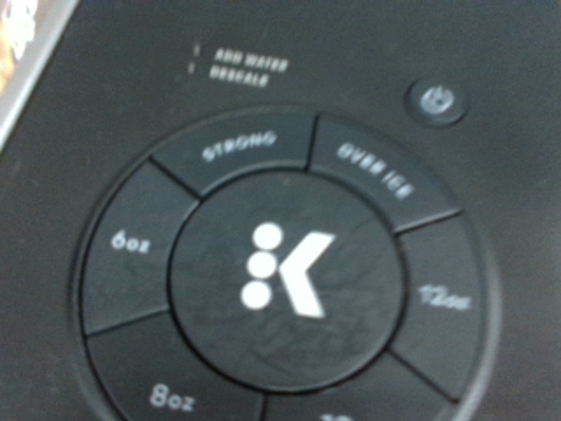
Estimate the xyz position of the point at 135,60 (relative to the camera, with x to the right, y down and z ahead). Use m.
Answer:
(-0.031, -0.030, 0.110)

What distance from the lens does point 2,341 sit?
0.270ft

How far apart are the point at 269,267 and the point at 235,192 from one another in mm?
16

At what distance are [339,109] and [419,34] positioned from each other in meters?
0.03

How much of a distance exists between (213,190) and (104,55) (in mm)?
39

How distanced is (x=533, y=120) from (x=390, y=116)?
0.03m

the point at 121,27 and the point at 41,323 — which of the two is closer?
the point at 41,323

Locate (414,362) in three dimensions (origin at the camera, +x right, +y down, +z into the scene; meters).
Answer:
(0.020, 0.024, 0.086)

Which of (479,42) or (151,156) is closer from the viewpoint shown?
(151,156)

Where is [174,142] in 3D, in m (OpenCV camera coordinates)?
(-0.021, -0.013, 0.100)

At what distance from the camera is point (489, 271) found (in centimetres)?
9.5

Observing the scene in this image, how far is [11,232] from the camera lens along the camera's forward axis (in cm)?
9.0

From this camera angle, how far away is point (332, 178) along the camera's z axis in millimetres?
100

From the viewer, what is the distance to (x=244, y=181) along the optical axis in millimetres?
98

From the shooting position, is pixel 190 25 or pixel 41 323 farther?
pixel 190 25

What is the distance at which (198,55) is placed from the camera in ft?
0.37

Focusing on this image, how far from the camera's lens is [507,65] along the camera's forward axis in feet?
0.39

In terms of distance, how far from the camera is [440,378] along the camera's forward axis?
8.5 cm

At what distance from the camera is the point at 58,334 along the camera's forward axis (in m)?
0.08

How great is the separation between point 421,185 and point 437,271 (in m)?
0.02
